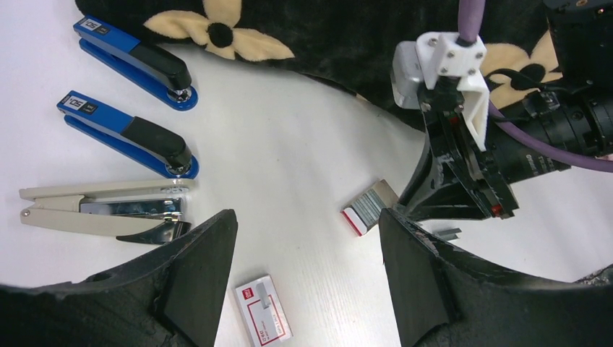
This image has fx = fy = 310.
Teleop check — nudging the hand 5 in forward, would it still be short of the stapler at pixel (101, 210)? No.
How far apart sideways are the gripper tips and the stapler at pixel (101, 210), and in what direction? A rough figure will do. Left 21 cm.
